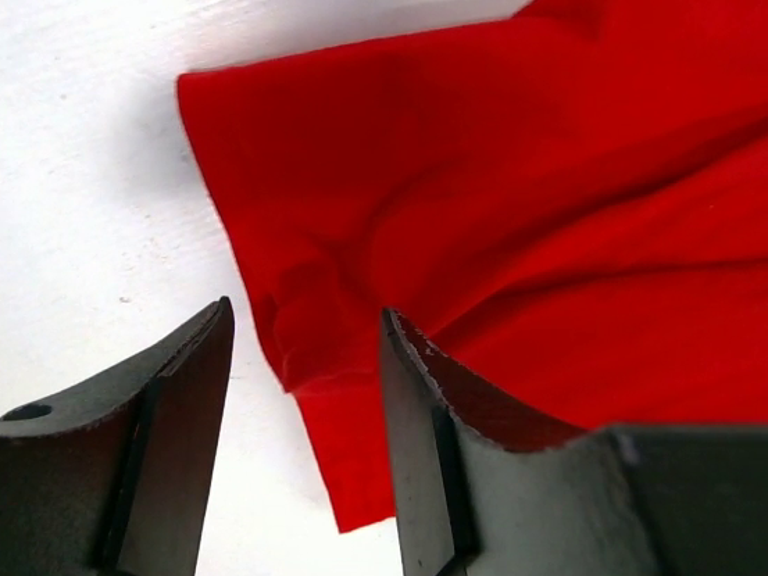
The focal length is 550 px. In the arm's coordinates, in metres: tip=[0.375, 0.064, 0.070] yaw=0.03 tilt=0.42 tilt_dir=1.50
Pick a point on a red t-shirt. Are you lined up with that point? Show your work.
Red t-shirt: pixel (510, 195)
Going straight down, the gripper lands at: (306, 239)
Error right in the picture: about 0.072 m
Error up in the picture: about 0.016 m
Picture right, in the arm's axes = (cos(yaw), sin(yaw)) = (cos(0.03), sin(0.03)) = (1.000, 0.030)
Picture up, in the arm's axes = (-sin(yaw), cos(yaw)) = (-0.030, 1.000)
Move = error right * picture right + error up * picture up = 0.072 * (1.000, 0.030) + 0.016 * (-0.030, 1.000) = (0.072, 0.018) m
Goal = tip + move = (0.375, 0.064) + (0.072, 0.018) = (0.447, 0.082) m
Distance to move = sqrt(0.072^2 + 0.018^2) = 0.074 m
Lined up (within 0.02 m)? 0.074 >= 0.02, so no
